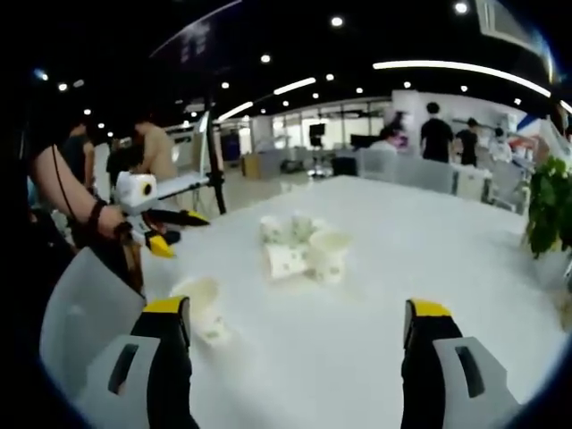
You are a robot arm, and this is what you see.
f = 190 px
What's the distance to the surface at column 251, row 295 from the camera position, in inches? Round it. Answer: about 13 in
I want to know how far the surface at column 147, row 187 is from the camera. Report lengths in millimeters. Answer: about 267 mm
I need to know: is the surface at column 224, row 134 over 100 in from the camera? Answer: yep
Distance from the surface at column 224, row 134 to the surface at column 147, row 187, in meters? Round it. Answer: about 5.89 m
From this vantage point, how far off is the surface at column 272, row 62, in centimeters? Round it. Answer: about 294 cm
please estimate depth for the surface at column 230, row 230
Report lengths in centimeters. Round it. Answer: about 59 cm
